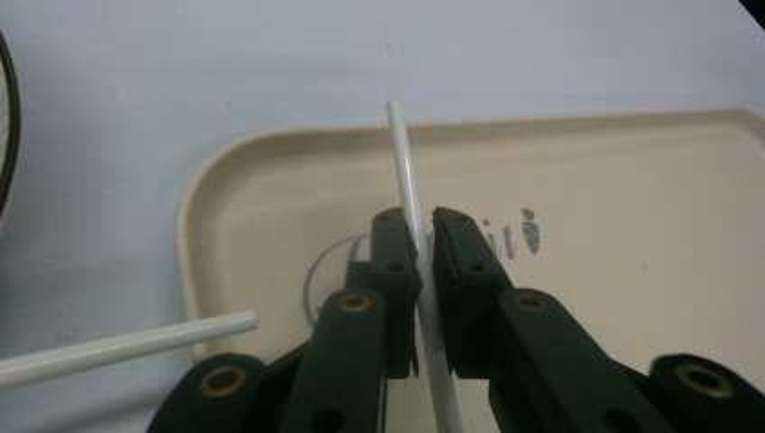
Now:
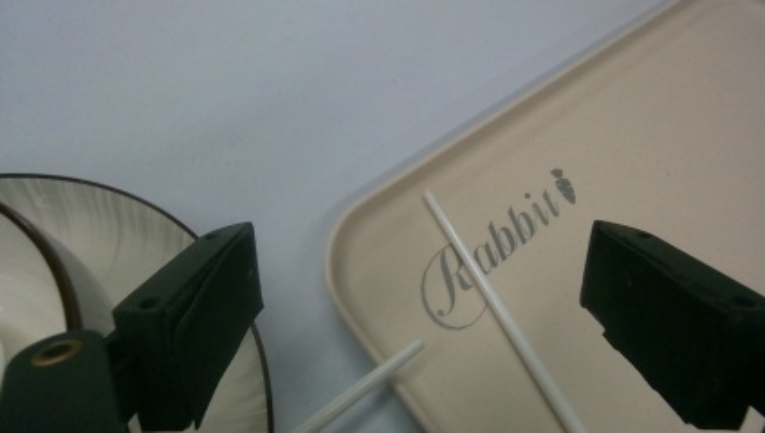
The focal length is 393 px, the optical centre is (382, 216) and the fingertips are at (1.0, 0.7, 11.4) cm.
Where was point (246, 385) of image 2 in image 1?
out of view
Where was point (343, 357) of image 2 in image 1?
[156, 311]
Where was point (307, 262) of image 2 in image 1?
[175, 180]
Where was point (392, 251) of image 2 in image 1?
[295, 211]
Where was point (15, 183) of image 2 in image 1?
out of view
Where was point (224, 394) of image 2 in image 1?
out of view
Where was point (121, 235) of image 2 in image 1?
out of view
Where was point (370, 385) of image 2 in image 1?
[167, 341]
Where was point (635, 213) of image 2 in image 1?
[598, 294]
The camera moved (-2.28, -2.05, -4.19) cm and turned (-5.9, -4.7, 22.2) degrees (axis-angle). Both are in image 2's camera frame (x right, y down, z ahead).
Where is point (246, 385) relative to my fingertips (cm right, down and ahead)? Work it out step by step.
Match in image 1: out of view, so can't triangulate
Depth ≈ 12.2 cm
Right of the camera = (x − centre x) × depth / focal length = (246 − 382) × 12.2 / 393 = -4.2 cm
Down from the camera = (y − centre y) × depth / focal length = (385 − 216) × 12.2 / 393 = 5.2 cm
Offset = (right, down, depth) − fingertips = (-4.2, 5.2, 12.2) − (1.0, 0.7, 11.4) = (-5.2, 4.5, 0.8) cm
Between the fingers? no
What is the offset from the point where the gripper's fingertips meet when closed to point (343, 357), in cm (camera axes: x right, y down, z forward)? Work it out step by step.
Match in image 1: (156, 311)
Lens distortion: small
Corrected for the turn = (156, 311) rotated by (5.9, 4.7, -22.2) degrees = (243, 334)
Parallax in x = 243 − 343 = -100 px
Pixels from centre = 243 − 382 = -139 px
Depth = (focal length × move right − pixels from centre × move ahead) / parallax = (393 × (-2.28) − (-139) × (-4.19)) / (-100) = (-896.04 − 582.41) / (-100) = -1478.45 / (-100) = 14.8 cm
Right of the camera = (x − centre x) × depth / focal length = (343 − 382) × 14.8 / 393 = -1.5 cm
Down from the camera = (y − centre y) × depth / focal length = (357 − 216) × 14.8 / 393 = 5.3 cm
Offset = (right, down, depth) − fingertips = (-1.5, 5.3, 14.8) − (1.0, 0.7, 11.4) = (-2.5, 4.6, 3.4) cm
Between the fingers? no
